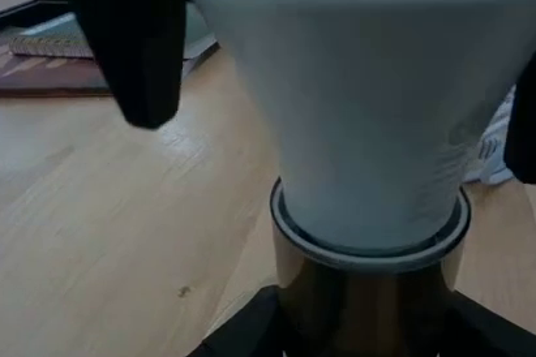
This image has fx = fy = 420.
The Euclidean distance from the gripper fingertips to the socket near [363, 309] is 3.4 cm.
